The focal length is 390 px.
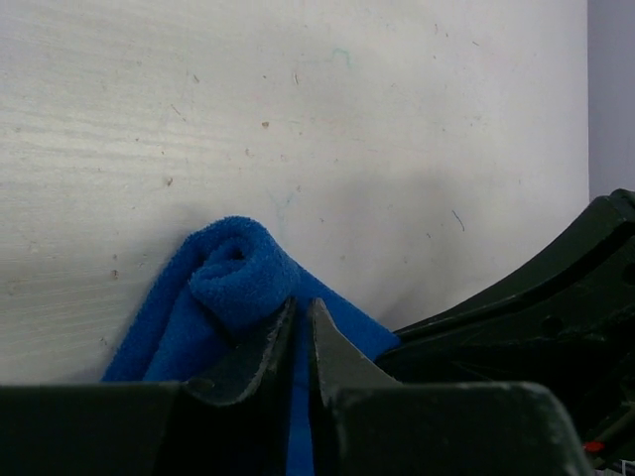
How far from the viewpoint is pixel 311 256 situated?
0.183 metres

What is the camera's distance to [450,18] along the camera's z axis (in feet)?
0.905

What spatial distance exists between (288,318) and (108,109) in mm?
87

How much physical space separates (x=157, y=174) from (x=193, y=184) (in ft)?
0.045

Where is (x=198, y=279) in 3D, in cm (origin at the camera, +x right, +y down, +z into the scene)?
(-4.0, 1.2, 12.3)

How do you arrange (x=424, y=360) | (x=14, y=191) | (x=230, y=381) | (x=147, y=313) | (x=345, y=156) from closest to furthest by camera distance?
(x=230, y=381)
(x=14, y=191)
(x=147, y=313)
(x=424, y=360)
(x=345, y=156)

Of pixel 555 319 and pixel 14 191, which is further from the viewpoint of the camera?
pixel 555 319

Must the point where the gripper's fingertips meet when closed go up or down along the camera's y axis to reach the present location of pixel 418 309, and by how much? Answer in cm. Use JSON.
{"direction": "down", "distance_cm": 2.0}

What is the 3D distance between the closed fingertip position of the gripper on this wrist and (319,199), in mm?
59

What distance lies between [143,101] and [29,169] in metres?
0.041

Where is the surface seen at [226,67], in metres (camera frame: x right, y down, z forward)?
(-0.038, -0.068, 0.150)

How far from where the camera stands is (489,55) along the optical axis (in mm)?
325

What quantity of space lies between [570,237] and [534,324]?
41mm

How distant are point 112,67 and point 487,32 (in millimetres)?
310

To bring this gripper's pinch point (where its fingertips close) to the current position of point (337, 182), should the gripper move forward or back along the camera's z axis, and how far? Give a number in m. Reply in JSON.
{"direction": "forward", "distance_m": 0.047}

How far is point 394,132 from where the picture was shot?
0.751 feet

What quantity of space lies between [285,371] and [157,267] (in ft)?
0.238

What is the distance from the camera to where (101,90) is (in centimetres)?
11.9

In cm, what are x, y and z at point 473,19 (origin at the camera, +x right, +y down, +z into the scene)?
(11.8, -17.5, 30.2)

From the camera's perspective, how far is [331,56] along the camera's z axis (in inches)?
7.51

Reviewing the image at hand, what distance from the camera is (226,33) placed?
150 millimetres

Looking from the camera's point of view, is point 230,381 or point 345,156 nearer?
point 230,381

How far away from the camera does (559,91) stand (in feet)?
1.544

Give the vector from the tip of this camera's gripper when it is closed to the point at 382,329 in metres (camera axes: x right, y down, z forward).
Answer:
(0.035, 0.017, 0.032)

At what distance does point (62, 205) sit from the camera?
0.369 ft

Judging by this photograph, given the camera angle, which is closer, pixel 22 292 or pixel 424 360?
pixel 22 292

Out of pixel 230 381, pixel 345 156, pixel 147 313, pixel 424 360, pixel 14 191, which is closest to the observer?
pixel 230 381
